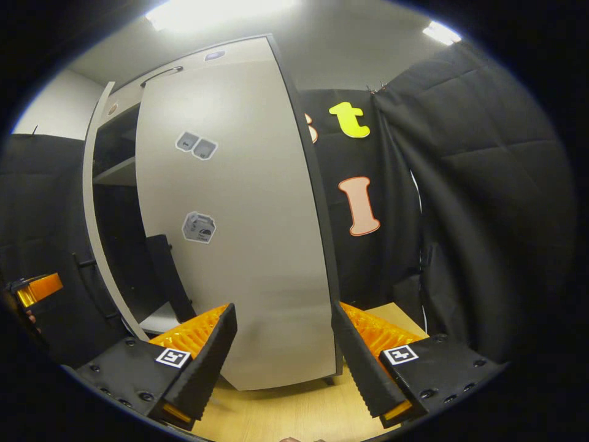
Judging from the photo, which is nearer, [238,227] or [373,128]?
[238,227]

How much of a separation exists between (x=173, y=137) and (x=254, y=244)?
21.1cm

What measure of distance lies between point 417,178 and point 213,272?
102.3 cm

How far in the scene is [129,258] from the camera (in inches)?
14.92

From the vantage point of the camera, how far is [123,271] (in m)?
0.339

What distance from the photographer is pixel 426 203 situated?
33.27 inches

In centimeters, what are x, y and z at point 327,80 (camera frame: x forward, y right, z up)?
(96.6, 23.7, 105.6)

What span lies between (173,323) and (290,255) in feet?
1.230

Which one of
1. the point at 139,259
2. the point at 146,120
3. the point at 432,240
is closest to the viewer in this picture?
the point at 146,120

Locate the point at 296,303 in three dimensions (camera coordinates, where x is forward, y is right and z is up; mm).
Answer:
(270, 5, -140)

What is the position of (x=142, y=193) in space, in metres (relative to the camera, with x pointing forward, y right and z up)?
(0.208, -0.207, 0.046)

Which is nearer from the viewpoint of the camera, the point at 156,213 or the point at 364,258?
the point at 156,213

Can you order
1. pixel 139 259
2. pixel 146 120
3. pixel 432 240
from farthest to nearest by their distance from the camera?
1. pixel 432 240
2. pixel 139 259
3. pixel 146 120

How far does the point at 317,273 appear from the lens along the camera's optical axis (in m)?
0.274

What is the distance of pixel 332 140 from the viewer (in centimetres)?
88.6

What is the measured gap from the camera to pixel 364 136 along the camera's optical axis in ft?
3.064

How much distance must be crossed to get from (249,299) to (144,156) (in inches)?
11.14

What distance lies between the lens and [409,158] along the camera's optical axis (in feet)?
2.824

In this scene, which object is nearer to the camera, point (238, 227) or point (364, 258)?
point (238, 227)

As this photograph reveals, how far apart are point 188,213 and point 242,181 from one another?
87 millimetres

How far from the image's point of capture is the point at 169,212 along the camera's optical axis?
222mm

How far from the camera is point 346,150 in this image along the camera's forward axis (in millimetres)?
899

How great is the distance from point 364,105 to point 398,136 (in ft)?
1.005
